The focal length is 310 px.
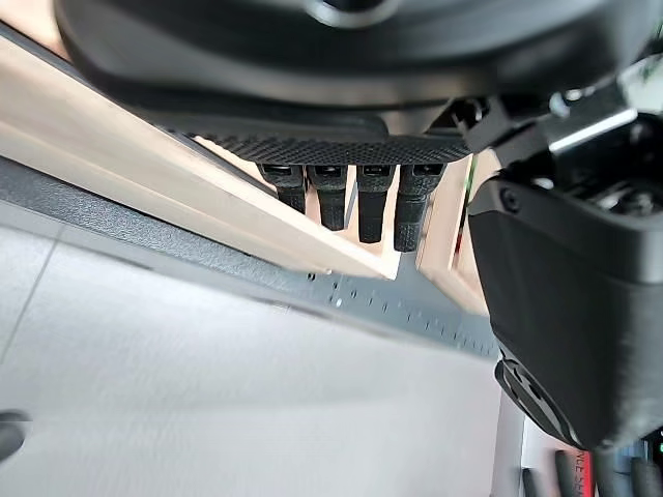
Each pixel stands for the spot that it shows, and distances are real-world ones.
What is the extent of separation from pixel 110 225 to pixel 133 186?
0.209 feet

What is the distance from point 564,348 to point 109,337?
740 millimetres

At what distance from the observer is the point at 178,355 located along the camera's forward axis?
2.272 feet

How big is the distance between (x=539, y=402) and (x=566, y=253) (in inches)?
2.08

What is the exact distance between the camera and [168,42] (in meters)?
0.048

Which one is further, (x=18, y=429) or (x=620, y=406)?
(x=18, y=429)

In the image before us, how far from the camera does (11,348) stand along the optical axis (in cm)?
49.9

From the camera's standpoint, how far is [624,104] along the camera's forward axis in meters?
0.056

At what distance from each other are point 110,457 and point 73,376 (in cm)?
18.0

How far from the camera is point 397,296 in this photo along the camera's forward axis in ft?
1.672

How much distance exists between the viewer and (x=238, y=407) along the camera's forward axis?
2.621ft

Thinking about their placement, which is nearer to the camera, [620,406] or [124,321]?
[620,406]

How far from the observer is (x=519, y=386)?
100 mm

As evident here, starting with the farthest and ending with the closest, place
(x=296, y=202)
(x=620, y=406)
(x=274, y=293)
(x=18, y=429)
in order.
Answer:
(x=18, y=429) → (x=274, y=293) → (x=296, y=202) → (x=620, y=406)

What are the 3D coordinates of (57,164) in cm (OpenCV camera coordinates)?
(-14.5, -4.7, 15.7)

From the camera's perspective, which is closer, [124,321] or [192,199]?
[192,199]

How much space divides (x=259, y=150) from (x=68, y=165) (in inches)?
4.96

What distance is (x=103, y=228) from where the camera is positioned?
204 millimetres

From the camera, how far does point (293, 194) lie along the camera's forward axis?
143mm

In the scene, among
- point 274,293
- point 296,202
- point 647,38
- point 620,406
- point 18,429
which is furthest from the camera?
point 18,429

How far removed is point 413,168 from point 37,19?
0.657ft

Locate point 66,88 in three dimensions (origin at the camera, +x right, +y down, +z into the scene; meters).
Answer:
(-0.088, -0.054, 0.099)

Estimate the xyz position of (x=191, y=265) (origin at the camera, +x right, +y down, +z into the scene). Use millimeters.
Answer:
(-126, 6, 254)
